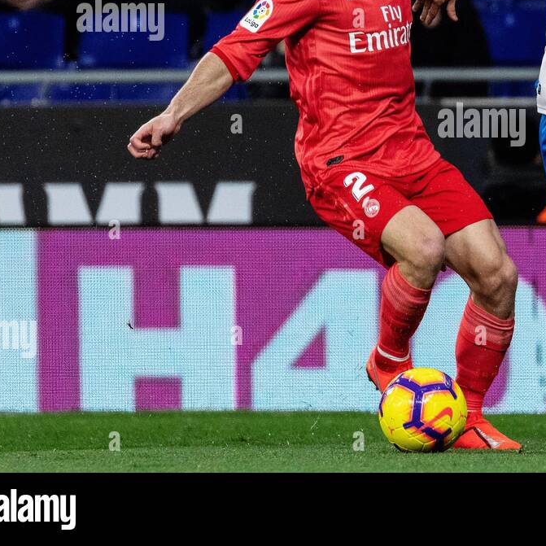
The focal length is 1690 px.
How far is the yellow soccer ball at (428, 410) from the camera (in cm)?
569.1
